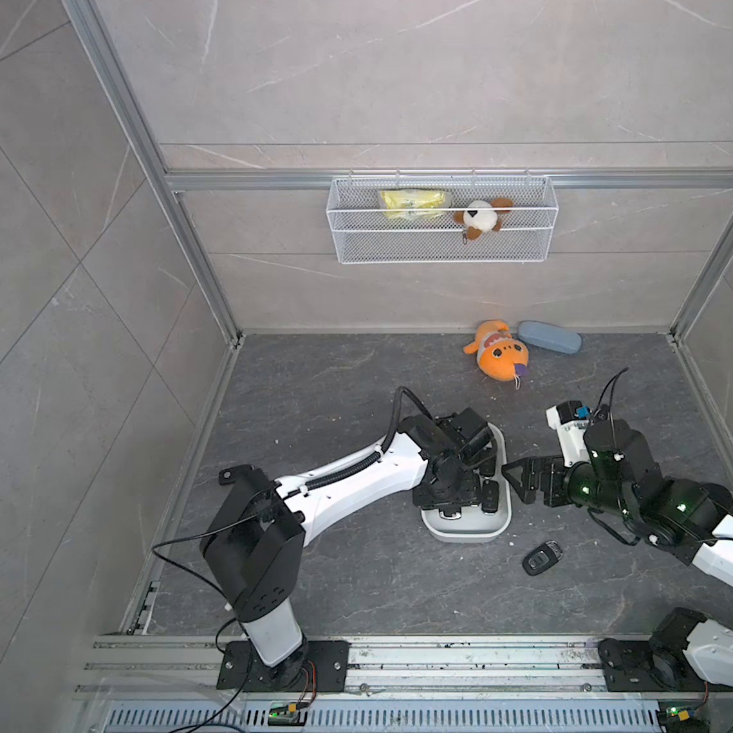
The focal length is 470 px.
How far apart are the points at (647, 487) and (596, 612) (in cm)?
37.4
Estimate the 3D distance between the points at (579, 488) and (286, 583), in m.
0.385
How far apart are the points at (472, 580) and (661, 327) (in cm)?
86.0
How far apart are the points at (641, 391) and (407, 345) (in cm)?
58.1
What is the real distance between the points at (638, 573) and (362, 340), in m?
0.805
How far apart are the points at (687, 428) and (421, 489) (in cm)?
66.0
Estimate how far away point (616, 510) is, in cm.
59.2
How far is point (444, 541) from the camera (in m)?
0.881
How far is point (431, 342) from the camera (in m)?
1.216
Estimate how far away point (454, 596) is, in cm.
82.4
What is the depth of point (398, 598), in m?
0.820
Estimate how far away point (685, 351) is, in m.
1.265
